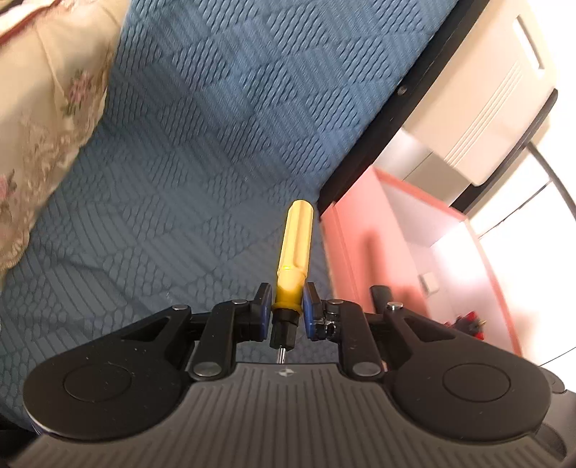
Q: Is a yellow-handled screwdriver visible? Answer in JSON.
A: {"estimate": true}
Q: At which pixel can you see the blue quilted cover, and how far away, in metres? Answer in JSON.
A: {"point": [187, 151], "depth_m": 0.349}
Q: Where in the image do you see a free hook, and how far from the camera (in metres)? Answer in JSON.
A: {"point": null, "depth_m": null}
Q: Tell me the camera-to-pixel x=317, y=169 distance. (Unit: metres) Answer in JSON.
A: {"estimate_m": 0.405}
